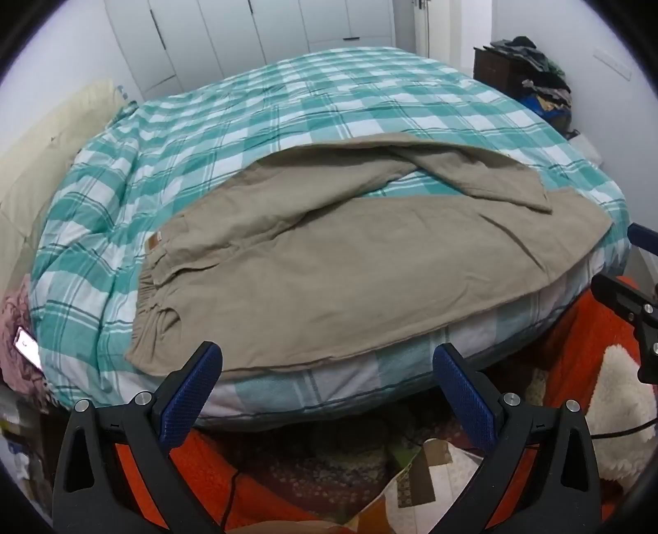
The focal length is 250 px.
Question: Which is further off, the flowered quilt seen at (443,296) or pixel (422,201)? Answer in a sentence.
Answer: I don't see a flowered quilt.

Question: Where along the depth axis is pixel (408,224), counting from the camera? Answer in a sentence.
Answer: Its depth is about 353 mm.

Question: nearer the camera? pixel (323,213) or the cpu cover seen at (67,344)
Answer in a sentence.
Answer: This photo doesn't show any cpu cover.

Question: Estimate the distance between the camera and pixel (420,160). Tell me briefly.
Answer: 422 mm.

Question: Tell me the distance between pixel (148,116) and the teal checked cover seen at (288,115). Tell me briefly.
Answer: Roughly 819 mm.

